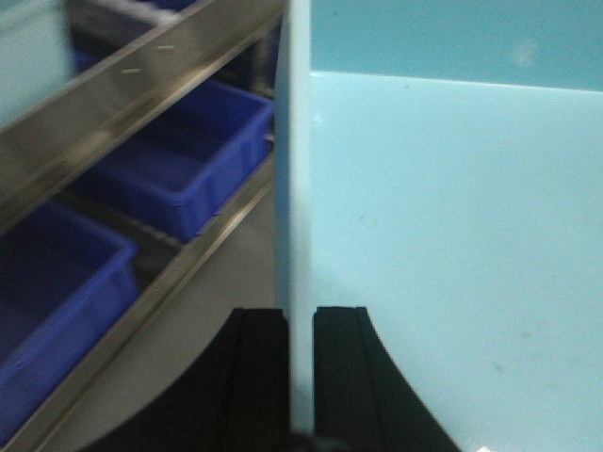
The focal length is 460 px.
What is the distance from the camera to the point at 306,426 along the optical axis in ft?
0.282

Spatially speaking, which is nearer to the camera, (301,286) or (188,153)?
(301,286)

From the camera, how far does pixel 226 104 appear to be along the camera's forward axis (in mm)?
1189

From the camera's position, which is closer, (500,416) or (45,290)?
(500,416)

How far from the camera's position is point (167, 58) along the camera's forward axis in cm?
60.8

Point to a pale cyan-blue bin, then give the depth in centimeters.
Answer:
(452, 236), 21.6 centimeters

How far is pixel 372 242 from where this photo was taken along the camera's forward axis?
218 millimetres

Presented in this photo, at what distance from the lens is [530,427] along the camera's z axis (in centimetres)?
18.2

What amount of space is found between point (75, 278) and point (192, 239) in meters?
0.260

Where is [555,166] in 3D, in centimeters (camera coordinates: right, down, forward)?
(12.6, -1.8, 22.2)

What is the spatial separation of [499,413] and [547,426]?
0.018m

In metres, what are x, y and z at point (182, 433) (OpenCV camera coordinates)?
(-0.016, 0.033, 0.069)

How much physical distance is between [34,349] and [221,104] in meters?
0.717

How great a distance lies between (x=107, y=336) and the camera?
0.906 m

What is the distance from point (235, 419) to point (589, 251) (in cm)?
19.8

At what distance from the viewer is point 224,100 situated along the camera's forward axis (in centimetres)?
118.2

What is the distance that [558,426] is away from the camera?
18.3 cm
